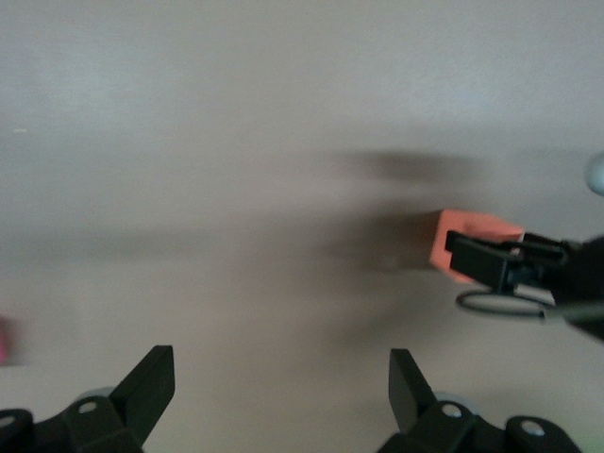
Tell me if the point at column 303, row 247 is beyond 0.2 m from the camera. Yes
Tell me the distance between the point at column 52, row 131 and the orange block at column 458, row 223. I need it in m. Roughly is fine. Around 0.42 m
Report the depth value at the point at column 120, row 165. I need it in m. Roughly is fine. Around 0.36 m
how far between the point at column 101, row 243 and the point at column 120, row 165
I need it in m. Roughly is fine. Around 0.09 m
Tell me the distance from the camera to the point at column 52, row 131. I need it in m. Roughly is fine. Around 0.35 m
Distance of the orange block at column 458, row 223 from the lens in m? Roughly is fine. Around 0.39 m
